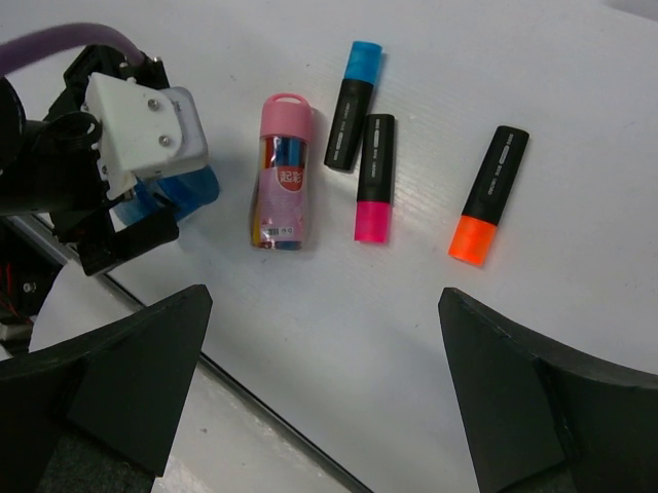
What is the forward (approach-axis) distance from the jaw tips to the pink-capped highlighter located at (375, 175)?
=> About 0.168 meters
What is the forward (approach-axis) distance from the jaw tips to the blue-capped highlighter located at (357, 86)?
=> About 0.229 meters
which way to nudge the arm for the blue-capped highlighter located at (357, 86), left or right
=> Right
Which way to the pink-capped highlighter located at (375, 175) from the tool tip, left or right?
=> Right
